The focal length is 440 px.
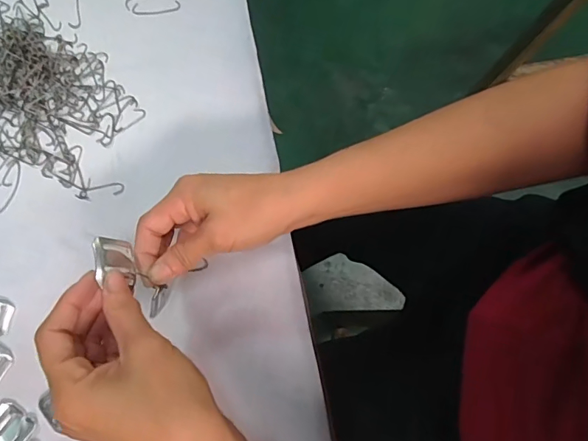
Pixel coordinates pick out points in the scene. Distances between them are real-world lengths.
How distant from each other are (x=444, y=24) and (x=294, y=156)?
70.2 cm

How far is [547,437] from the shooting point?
32.6 centimetres

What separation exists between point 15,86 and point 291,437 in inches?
15.65

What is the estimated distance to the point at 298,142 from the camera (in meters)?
1.31

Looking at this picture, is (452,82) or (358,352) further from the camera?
(452,82)

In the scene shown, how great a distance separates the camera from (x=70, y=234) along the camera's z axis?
0.37 meters

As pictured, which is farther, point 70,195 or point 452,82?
point 452,82

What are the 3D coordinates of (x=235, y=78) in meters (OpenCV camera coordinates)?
(-0.058, -0.140, 0.426)

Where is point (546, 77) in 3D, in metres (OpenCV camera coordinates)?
(0.161, -0.093, 0.305)

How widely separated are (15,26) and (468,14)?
1452mm

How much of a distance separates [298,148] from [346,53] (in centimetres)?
42.7

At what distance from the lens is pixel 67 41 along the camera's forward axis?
0.41 metres

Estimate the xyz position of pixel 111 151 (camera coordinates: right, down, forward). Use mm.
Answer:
(-168, -64, 387)

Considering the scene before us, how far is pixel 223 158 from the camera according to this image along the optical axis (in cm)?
40.4

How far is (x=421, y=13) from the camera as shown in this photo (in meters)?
1.47

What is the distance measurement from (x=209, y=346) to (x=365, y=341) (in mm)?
207

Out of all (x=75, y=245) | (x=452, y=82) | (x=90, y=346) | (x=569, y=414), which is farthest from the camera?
(x=452, y=82)

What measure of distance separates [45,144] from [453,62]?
1.33m

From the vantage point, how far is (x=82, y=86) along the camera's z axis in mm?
399

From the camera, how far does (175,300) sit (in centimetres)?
36.6

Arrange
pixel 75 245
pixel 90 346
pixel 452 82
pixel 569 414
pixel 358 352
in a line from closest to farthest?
1. pixel 90 346
2. pixel 569 414
3. pixel 75 245
4. pixel 358 352
5. pixel 452 82

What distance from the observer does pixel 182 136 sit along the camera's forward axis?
0.40 m

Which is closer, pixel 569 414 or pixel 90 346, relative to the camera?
pixel 90 346
